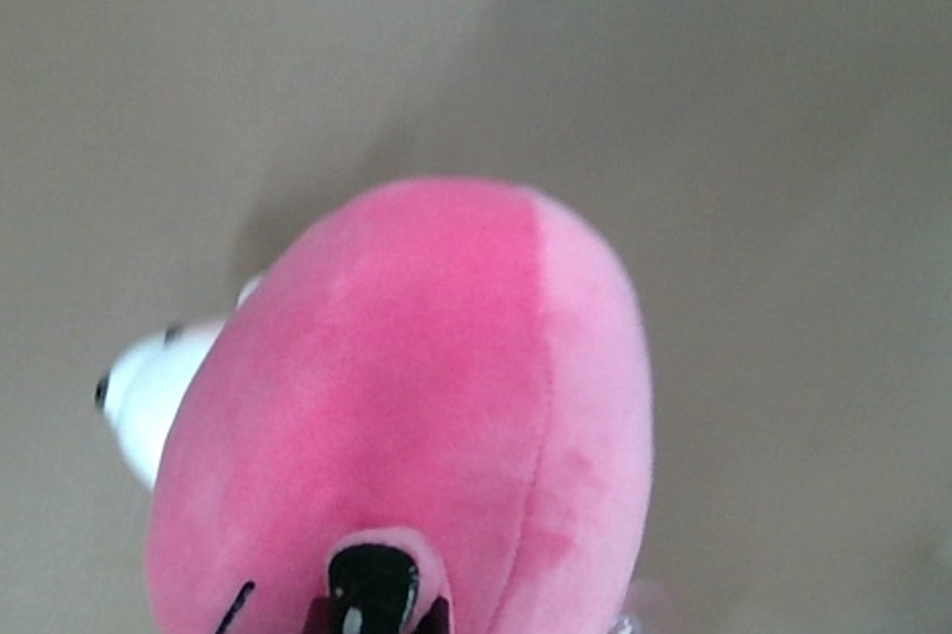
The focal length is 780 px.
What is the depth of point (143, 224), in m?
0.480
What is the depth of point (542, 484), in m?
0.168
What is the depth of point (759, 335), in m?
0.520
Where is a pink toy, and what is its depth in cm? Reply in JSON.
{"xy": [427, 383], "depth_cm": 17.0}
